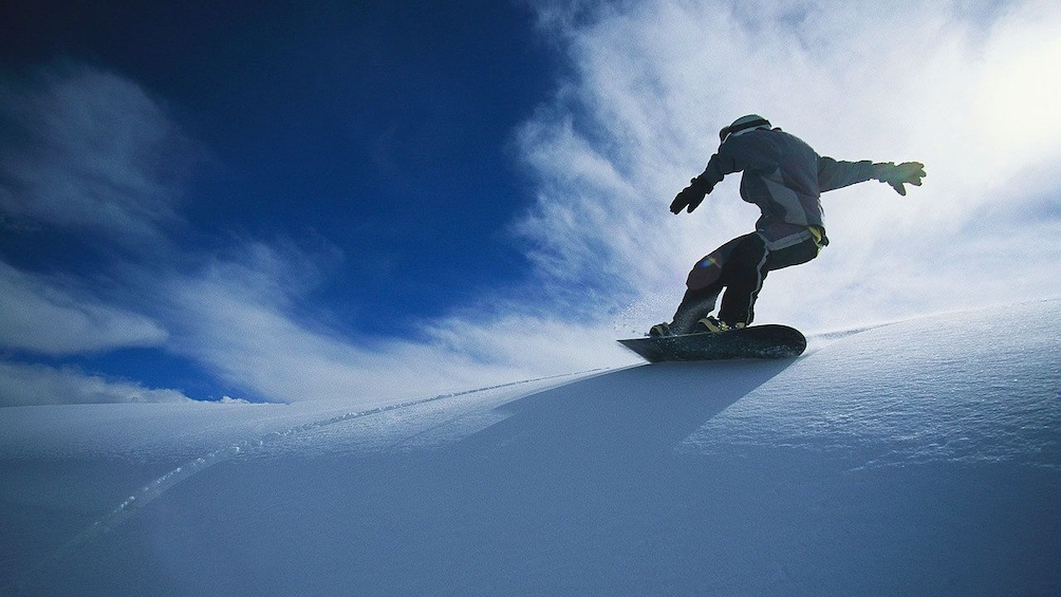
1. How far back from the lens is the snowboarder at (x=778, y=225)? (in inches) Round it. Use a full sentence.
The depth of the snowboarder at (x=778, y=225) is 126 in.
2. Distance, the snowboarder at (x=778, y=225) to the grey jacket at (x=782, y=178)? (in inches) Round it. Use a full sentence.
The vector from the snowboarder at (x=778, y=225) to the grey jacket at (x=782, y=178) has a length of 13 in.
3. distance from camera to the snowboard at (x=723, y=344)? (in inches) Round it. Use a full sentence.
The depth of the snowboard at (x=723, y=344) is 112 in.
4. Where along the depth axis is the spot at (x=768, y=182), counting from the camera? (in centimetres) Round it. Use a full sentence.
The range from the camera to the spot at (x=768, y=182) is 328 cm.
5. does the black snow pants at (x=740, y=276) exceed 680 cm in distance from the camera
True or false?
false
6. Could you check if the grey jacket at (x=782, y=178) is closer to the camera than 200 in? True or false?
true
